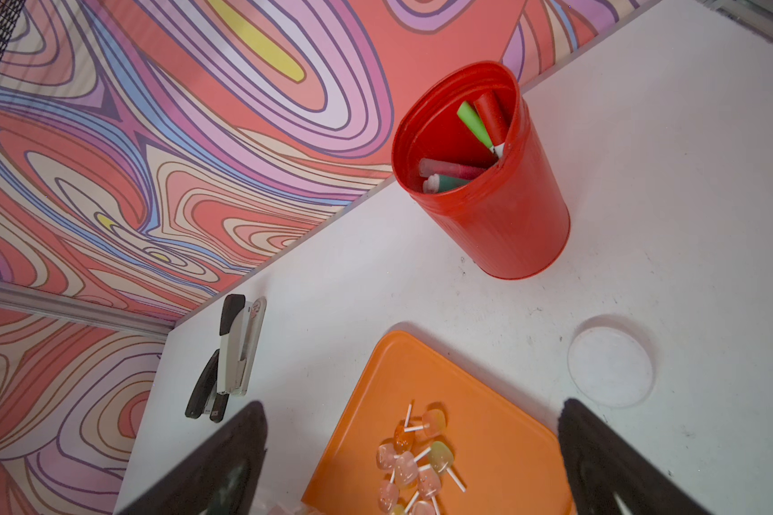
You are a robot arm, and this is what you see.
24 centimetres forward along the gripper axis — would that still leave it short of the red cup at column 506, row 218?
no
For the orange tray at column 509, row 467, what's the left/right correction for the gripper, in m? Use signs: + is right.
+0.074
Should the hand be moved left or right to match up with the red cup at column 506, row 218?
right
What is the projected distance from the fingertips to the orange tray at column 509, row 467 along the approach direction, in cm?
8.1
